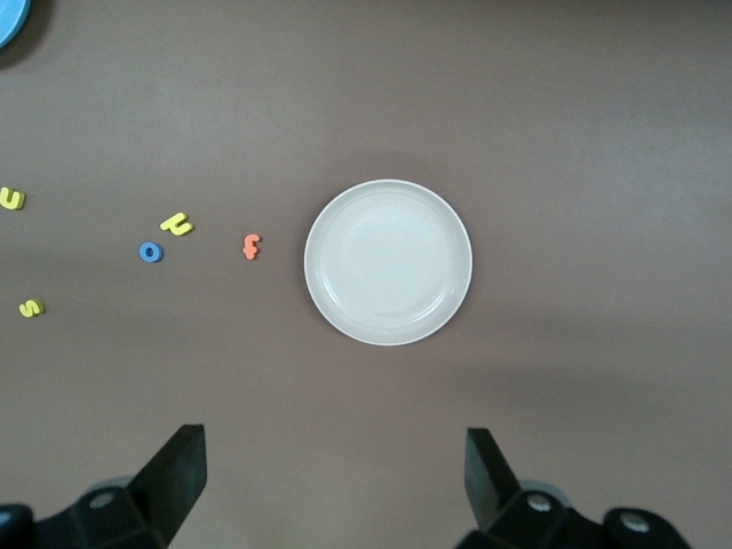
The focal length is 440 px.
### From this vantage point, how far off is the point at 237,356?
57.6 cm.

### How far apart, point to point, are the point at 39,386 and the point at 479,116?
67.1 cm.

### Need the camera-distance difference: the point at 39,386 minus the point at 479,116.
7.9 cm.

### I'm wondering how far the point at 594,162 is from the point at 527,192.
8.4 cm.

